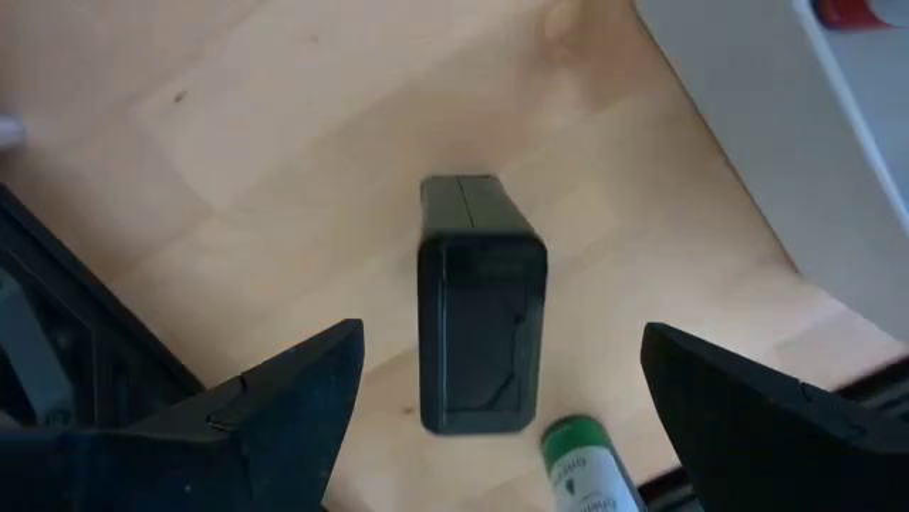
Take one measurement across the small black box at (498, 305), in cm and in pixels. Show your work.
Physical span ≈ 3.0 cm
Endpoints: (418, 305), (544, 305)
Apparent span = 544 - 418 = 126 px
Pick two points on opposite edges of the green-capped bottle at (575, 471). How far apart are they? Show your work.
Physical span ≈ 3.4 cm
Endpoints: (548, 480), (619, 459)
Apparent span = √((619 - 548)² + (480 - 459)²) = 74 px
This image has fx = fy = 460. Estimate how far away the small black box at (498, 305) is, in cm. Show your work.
Distance = focal length · physical span / apparent span = 460 · 3.0 / 126 = 11.0 cm
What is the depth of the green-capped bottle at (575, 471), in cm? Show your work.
Distance = focal length · physical span / apparent span = 460 · 3.4 / 74 = 21.1 cm
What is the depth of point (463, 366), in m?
0.11
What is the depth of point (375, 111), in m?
0.17
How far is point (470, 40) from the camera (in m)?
0.17
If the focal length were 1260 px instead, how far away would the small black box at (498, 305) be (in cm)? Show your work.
Distance = focal length · physical span / apparent span = 1260 · 3.0 / 126 = 30.0 cm
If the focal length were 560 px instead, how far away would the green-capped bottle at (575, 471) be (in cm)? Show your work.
Distance = focal length · physical span / apparent span = 560 · 3.4 / 74 = 25.7 cm
